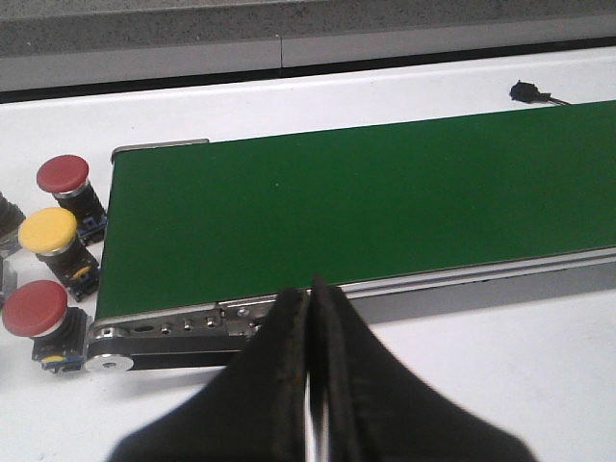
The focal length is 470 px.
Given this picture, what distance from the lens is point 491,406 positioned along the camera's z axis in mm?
336

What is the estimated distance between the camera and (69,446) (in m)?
0.317

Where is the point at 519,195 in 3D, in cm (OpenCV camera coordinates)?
(16.2, -1.1, 36.6)

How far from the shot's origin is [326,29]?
0.521m

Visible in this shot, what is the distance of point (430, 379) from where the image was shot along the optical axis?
348 millimetres

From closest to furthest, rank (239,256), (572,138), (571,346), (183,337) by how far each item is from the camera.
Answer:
(183,337), (239,256), (571,346), (572,138)

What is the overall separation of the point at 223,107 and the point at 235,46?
67 millimetres

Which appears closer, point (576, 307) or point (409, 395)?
point (409, 395)

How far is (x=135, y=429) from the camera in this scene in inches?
12.63

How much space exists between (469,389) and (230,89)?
39.7 centimetres

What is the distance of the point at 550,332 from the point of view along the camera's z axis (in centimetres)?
37.0

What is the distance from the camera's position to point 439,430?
0.061 meters

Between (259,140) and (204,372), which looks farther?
(259,140)

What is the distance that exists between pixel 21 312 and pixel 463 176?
0.325m

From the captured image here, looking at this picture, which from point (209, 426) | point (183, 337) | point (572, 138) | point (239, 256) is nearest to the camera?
point (209, 426)

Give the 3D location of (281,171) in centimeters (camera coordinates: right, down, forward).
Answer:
(-2.2, -3.0, 37.9)

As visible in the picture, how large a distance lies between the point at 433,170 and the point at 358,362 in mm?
320

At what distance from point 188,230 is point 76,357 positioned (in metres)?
0.114

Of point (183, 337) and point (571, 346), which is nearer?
point (183, 337)

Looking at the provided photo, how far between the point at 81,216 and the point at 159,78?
219mm

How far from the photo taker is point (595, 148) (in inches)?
15.64

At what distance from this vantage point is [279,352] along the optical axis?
84 mm

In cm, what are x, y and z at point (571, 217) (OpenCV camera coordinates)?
(19.5, 0.6, 35.4)
